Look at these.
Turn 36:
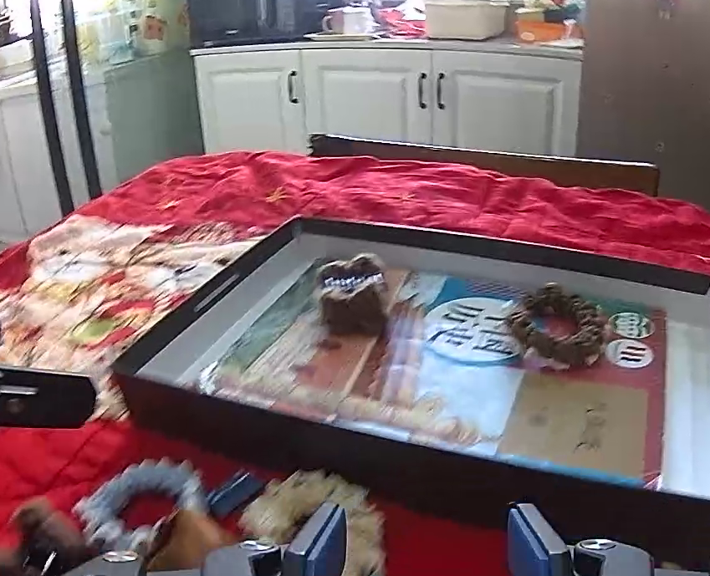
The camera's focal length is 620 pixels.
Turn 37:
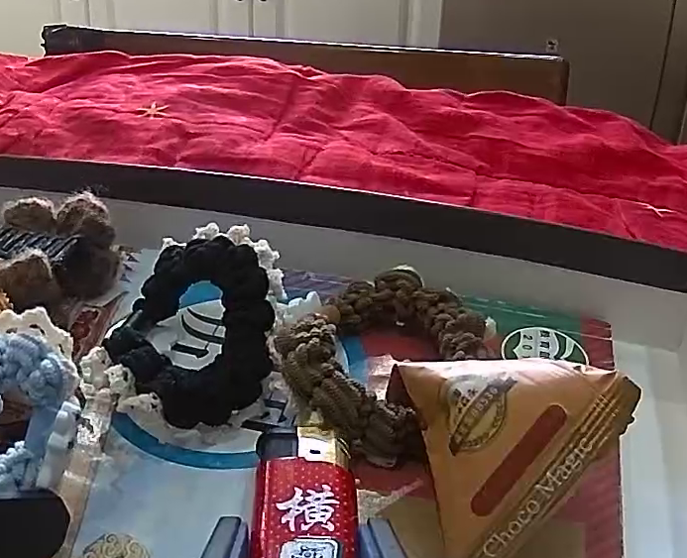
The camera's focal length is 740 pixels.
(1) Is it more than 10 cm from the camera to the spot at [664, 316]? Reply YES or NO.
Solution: YES
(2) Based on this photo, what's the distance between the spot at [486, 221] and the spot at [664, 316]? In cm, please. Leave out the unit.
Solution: 7
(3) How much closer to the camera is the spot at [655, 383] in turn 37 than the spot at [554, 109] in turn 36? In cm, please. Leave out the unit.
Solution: 146
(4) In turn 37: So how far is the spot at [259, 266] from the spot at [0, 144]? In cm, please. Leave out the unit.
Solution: 25
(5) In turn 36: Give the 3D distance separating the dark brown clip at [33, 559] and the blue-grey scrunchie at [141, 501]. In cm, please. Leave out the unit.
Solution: 8
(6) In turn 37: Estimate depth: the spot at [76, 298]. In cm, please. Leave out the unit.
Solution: 24
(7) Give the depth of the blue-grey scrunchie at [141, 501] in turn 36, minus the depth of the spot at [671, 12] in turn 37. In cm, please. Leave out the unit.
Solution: -82
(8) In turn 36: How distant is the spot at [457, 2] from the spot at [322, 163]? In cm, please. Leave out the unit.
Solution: 133
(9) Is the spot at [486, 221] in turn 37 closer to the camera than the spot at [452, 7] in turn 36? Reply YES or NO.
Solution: YES
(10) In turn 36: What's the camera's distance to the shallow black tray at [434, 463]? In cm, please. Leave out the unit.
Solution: 25
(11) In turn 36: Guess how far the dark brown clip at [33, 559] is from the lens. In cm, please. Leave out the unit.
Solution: 22
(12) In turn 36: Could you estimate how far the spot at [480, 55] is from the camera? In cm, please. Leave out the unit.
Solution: 172
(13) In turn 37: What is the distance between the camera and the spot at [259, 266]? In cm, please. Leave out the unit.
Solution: 22
